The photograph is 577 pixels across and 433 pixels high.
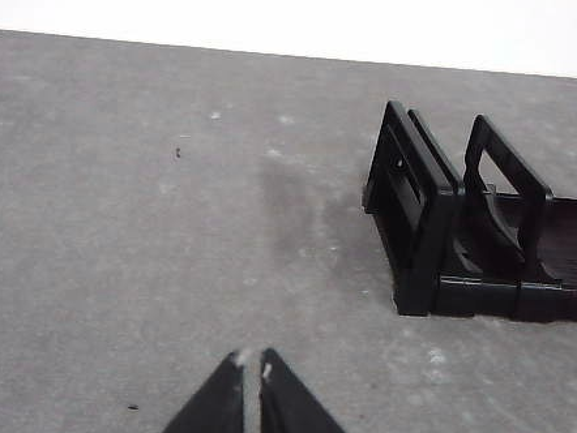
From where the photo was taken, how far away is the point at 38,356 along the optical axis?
0.876 feet

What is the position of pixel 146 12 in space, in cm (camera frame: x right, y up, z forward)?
(-16.3, 23.5, 68.0)

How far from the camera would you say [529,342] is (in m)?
0.33

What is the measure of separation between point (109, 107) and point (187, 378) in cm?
32.5

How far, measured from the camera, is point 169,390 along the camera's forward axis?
26.1 cm

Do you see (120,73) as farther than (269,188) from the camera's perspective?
Yes

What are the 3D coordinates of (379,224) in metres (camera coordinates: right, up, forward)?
(0.061, -0.006, 0.401)

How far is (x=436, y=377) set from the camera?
0.29m

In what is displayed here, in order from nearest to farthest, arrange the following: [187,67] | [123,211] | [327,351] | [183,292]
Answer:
[327,351] < [183,292] < [123,211] < [187,67]

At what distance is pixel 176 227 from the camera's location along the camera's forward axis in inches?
14.67

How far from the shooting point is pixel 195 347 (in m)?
0.29

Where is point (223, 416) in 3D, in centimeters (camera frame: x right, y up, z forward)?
(-1.0, -3.1, 9.2)

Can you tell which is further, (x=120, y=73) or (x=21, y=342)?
(x=120, y=73)

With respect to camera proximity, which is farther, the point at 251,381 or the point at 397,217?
the point at 397,217

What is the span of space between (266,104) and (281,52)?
0.17 metres

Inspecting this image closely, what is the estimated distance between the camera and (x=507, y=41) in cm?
73.7

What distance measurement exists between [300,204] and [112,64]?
31.8cm

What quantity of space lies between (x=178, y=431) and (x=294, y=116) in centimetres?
48.7

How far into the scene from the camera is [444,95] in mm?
658

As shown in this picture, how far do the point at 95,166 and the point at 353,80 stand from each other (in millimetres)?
338

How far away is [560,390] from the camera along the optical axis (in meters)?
0.30

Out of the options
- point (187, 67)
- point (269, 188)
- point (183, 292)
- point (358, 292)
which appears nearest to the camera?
point (183, 292)

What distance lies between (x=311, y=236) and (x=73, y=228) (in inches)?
5.87
